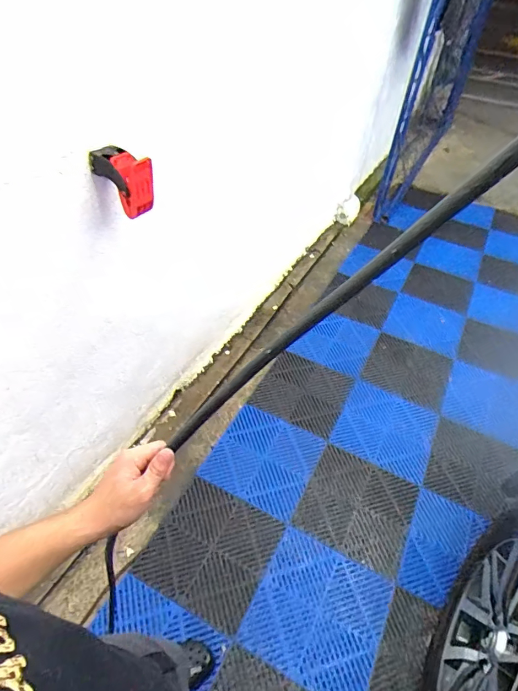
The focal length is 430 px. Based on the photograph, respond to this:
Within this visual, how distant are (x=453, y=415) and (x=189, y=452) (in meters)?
1.119

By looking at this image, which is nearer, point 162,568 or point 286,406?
point 162,568

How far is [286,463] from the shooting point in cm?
163.8

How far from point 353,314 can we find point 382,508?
41.10 inches

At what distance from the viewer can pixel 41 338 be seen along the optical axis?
1104 millimetres

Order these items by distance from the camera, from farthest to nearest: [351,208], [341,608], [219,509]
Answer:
[351,208], [219,509], [341,608]

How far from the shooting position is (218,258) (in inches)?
63.31

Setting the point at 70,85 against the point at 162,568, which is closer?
the point at 70,85

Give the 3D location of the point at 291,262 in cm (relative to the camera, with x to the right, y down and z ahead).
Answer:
(17.9, -45.5, 234.5)

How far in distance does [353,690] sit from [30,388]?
1.185 meters

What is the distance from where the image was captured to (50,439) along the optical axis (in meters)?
1.210

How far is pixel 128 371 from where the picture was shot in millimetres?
1450

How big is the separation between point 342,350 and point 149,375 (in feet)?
2.870

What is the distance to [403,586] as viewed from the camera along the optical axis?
1372 mm

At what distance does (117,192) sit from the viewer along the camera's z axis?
3.282ft

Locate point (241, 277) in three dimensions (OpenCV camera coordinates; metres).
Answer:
(-0.072, -0.281, 1.791)

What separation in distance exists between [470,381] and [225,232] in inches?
50.67

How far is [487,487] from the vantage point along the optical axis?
5.224ft

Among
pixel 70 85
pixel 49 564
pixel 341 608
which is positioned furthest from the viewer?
pixel 341 608

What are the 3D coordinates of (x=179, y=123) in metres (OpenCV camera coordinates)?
(-0.171, -0.475, 0.923)

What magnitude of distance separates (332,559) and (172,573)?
1.689ft

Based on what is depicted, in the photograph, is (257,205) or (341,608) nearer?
(341,608)

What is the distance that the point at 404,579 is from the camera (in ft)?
4.555
